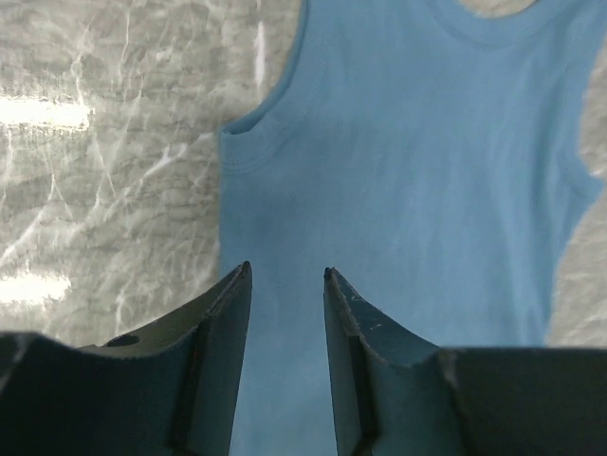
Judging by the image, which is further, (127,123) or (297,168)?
(297,168)

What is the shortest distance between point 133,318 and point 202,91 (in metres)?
0.13

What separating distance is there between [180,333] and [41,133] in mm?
150

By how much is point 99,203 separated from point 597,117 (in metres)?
0.42

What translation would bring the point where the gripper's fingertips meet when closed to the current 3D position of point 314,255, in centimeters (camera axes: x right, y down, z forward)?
(1.4, -0.1, 10.1)

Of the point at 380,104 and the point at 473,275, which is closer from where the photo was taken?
the point at 380,104

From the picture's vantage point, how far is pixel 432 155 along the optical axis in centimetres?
27.2

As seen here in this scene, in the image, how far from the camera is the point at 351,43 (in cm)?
22.5

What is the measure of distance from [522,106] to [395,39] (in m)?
0.14

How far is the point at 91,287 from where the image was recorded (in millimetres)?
197

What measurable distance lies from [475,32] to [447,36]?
0.03 m

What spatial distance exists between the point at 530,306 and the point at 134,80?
0.40m

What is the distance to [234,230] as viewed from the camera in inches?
8.75

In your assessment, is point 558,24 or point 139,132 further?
point 558,24

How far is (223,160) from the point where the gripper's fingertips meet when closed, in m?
0.09

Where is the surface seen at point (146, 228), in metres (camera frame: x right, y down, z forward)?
(-0.085, -0.001, 0.202)

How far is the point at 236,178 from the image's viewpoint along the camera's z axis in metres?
0.22

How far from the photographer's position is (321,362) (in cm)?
27.4

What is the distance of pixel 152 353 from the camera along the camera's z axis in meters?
0.06

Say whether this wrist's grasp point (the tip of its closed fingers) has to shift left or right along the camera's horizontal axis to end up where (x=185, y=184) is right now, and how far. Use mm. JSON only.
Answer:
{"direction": "left", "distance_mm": 58}

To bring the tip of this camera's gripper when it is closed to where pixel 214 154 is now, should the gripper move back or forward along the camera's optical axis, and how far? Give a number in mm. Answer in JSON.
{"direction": "forward", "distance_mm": 58}

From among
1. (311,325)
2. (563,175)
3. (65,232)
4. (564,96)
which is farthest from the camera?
(563,175)

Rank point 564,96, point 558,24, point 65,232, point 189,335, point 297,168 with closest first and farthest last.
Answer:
point 189,335
point 65,232
point 297,168
point 558,24
point 564,96

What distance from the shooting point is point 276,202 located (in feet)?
0.75

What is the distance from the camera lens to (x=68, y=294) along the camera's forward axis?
0.19m

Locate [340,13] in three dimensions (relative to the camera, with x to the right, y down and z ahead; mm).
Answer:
(23, -128, 218)

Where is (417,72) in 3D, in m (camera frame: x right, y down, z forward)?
(0.078, -0.107, 0.250)
